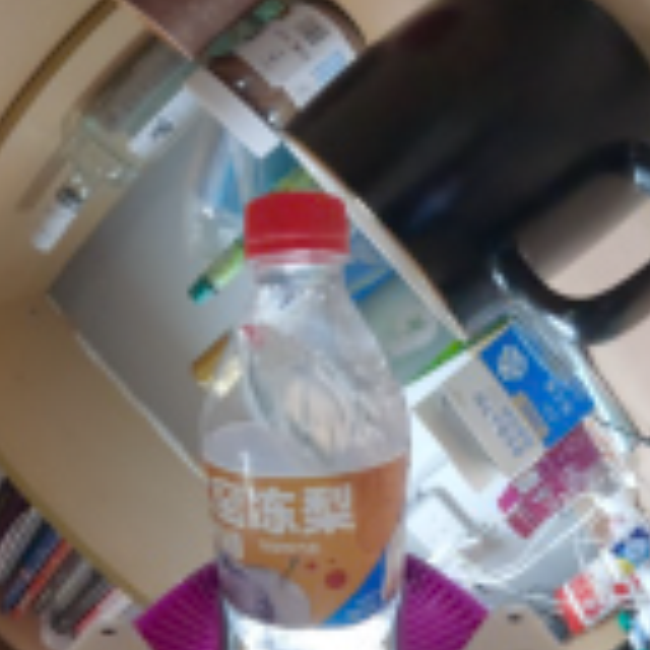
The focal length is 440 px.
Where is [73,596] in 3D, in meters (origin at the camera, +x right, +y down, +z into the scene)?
(-0.311, 0.324, 0.403)

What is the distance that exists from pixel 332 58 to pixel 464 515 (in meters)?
0.718

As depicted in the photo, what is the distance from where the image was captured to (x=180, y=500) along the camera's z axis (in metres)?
0.516

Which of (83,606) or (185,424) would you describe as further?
(185,424)

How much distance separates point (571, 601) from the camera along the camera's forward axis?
1.727ft

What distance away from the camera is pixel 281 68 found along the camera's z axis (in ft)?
0.837

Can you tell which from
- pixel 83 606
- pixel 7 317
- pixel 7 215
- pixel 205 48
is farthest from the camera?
pixel 7 317

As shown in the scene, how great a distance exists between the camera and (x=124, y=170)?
35.5cm

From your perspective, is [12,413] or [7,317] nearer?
[12,413]

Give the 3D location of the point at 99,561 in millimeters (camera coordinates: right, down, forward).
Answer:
(-220, 223, 344)

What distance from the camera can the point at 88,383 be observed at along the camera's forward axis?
53.7 cm

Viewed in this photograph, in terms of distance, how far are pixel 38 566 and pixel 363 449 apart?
1.647 feet

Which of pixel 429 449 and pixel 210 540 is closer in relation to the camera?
pixel 210 540

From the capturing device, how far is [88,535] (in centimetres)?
35.4

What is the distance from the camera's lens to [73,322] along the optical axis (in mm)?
630

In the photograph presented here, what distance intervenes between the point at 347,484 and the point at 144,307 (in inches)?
24.33

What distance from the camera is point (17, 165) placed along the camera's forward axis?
31.8 cm

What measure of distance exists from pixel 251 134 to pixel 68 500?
0.376 meters

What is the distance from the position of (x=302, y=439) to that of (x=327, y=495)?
0.54 inches

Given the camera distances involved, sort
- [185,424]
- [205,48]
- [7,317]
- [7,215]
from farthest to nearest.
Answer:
[185,424] → [7,317] → [7,215] → [205,48]

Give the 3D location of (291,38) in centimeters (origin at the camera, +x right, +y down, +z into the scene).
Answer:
(-2.0, -19.3, 24.8)

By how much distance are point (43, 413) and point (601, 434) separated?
25.33 inches

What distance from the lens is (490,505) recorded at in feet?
2.292
